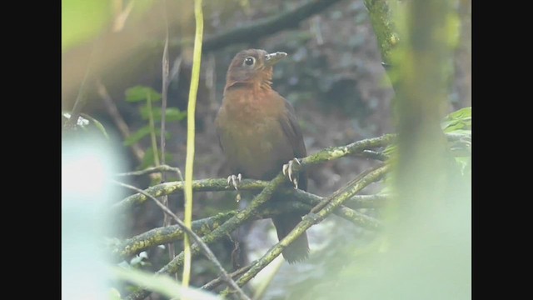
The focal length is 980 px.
The breadth of the bare branch at pixel (x=314, y=220) is about 9 millimetres.
Edge to edge, the brown bird at pixel (x=261, y=134) spans 61 millimetres.
